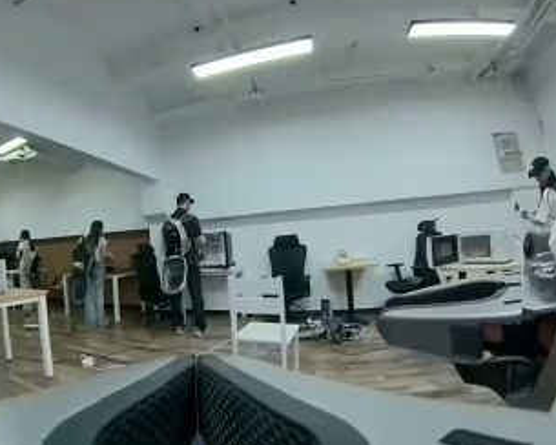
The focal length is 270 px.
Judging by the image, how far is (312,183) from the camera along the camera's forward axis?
3598 mm

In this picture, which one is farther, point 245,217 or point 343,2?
point 245,217

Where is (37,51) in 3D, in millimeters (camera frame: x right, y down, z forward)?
(-1937, -1531, 1524)

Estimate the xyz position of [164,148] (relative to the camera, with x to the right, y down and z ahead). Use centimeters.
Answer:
(-161.0, -110.9, 372.1)

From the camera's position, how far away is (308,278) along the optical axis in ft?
10.90

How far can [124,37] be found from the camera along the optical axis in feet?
7.29

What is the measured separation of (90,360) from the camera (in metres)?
1.90

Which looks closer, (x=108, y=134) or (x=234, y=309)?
(x=234, y=309)

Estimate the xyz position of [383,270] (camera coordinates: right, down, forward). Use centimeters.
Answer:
(134.4, 59.6, 356.5)

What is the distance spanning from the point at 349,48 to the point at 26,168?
5930mm

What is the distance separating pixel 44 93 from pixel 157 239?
250.1 centimetres

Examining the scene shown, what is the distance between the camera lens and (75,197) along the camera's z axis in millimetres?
3858

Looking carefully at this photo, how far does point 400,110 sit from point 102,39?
3.62 m

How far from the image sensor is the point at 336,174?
3.57 metres

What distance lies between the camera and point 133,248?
3.77 metres

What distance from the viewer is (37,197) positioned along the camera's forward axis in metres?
3.89

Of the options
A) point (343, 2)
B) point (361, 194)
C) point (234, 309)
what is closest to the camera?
point (234, 309)

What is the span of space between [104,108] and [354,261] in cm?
337.5

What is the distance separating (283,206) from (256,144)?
903 mm

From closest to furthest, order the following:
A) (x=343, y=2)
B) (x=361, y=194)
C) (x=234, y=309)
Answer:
1. (x=234, y=309)
2. (x=343, y=2)
3. (x=361, y=194)

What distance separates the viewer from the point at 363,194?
3.55 m

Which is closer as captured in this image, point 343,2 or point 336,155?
point 343,2

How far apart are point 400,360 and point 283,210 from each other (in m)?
2.14
